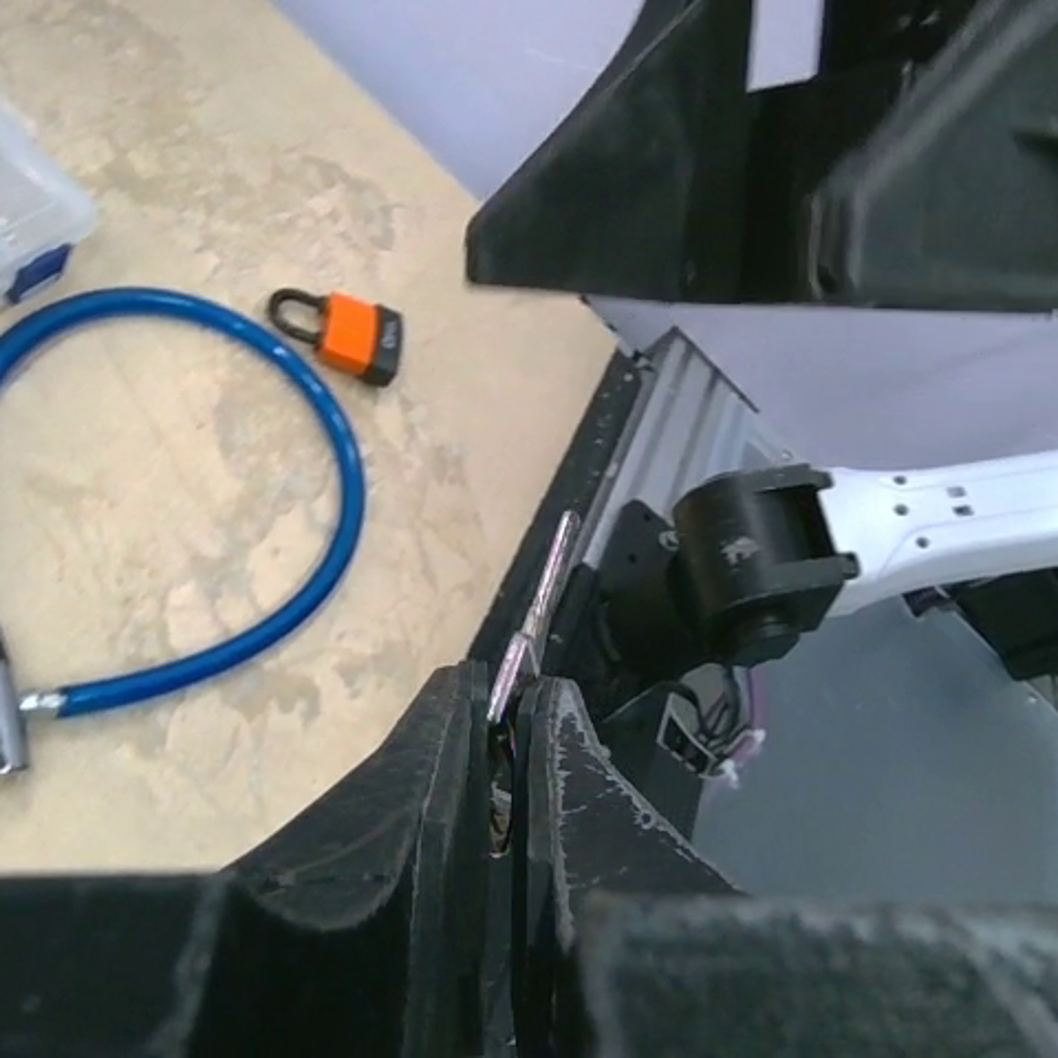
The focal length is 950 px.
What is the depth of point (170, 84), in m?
0.527
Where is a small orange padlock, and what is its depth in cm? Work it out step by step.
Location: (355, 340)
Endpoints: (270, 297), (401, 355)
Size in the image = √((401 - 270)² + (355 - 297)²) = 143 px
Actual size ≈ 7.4 cm
Distance = focal length × actual size / size in the image = 950 × 7.4 / 143 = 49.2 cm
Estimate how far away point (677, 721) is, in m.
0.544
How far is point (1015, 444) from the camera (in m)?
0.711
